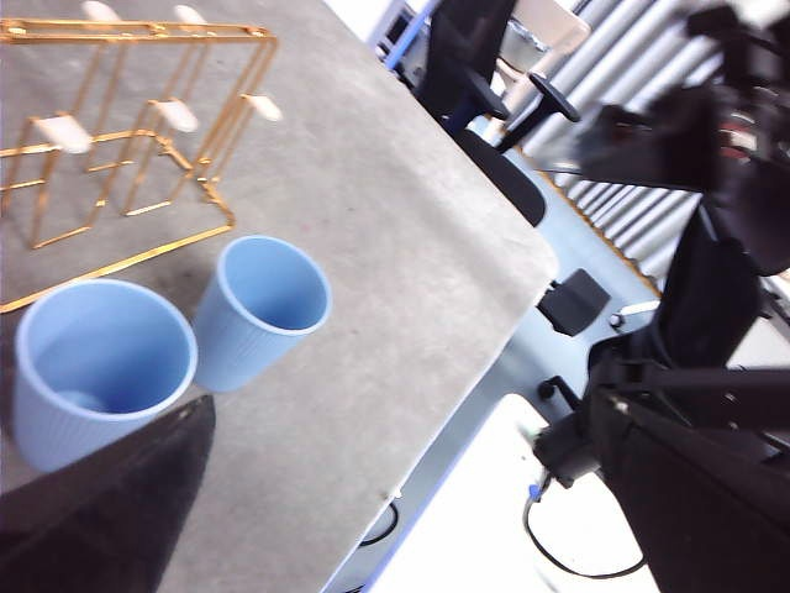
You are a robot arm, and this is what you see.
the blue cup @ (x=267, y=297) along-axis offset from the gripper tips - 29cm
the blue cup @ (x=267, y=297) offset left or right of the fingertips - left 11cm
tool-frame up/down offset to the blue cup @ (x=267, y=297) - down 8cm
